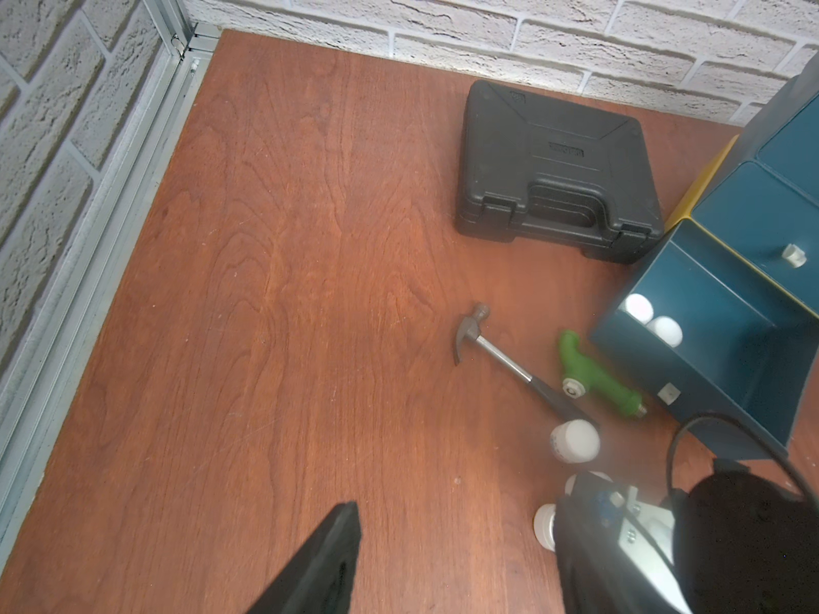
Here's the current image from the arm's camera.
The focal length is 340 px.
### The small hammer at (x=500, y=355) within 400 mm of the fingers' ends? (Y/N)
Y.

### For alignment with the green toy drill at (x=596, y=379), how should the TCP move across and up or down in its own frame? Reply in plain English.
Move 138 mm to the right and 125 mm down.

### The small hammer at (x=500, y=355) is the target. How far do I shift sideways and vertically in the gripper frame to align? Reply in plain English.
The alignment correction needed for the small hammer at (x=500, y=355) in the gripper frame is 41 mm to the right and 104 mm down.

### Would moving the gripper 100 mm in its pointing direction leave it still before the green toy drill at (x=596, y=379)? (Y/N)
Y.

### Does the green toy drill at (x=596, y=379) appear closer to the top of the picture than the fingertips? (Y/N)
Y.

